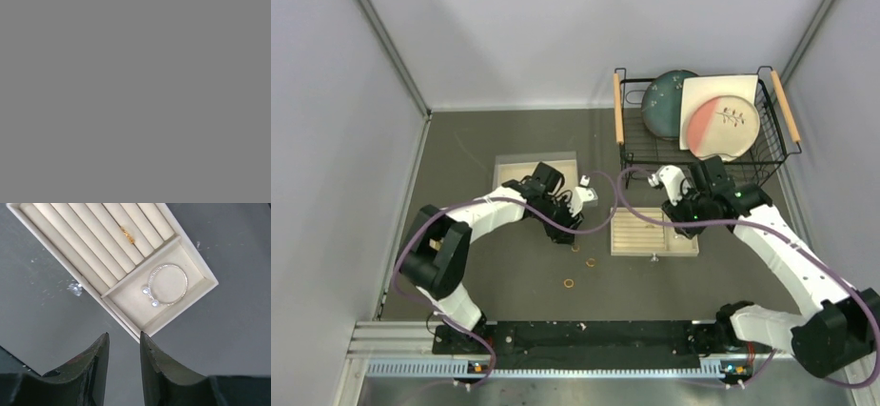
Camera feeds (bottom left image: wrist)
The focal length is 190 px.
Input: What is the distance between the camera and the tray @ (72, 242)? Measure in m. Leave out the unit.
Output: 0.227
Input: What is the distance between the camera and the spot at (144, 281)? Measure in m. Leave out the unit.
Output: 0.260
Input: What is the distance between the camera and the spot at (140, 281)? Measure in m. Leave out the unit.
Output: 0.260
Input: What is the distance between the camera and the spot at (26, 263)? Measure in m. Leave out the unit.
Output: 0.244
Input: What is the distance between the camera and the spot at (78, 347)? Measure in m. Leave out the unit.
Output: 0.288
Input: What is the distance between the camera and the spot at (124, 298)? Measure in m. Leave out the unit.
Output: 0.265
